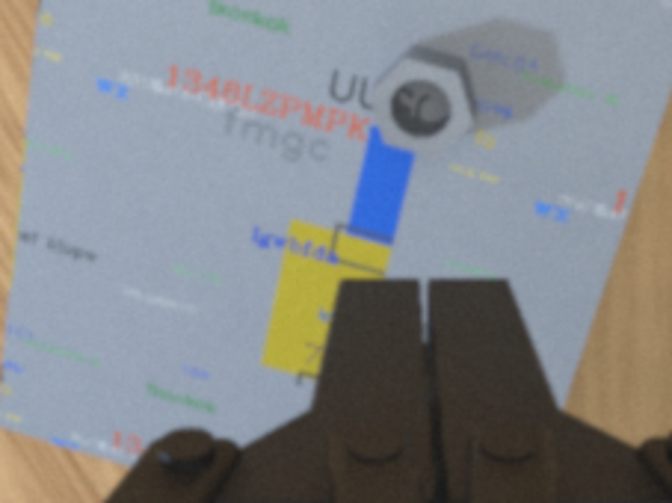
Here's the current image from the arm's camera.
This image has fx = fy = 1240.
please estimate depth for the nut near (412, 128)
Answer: 25.6 cm
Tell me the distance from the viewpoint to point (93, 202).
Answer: 28.9 cm
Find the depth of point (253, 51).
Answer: 26.3 cm
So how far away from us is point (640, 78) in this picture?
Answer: 24.7 cm
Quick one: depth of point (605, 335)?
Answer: 29.4 cm
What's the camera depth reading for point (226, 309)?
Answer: 29.3 cm
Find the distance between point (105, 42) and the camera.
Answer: 27.0 cm
